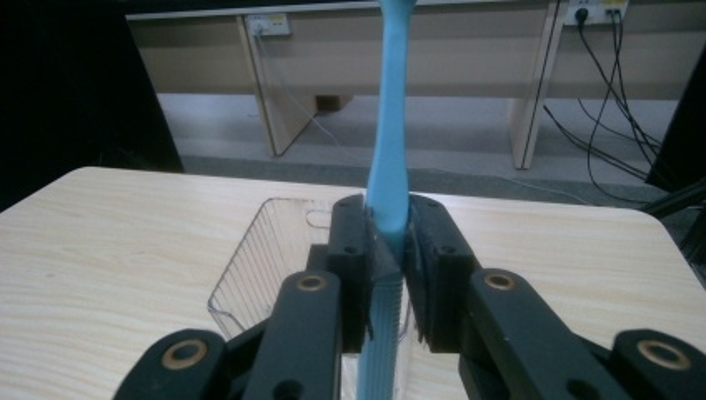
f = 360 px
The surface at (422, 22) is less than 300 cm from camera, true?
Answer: Yes
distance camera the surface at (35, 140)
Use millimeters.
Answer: 1187 mm
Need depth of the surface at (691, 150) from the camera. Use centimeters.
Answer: 103.6 cm
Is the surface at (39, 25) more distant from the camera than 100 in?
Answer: No
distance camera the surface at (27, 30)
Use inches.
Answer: 43.1 in
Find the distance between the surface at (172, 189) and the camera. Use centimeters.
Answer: 49.1 cm
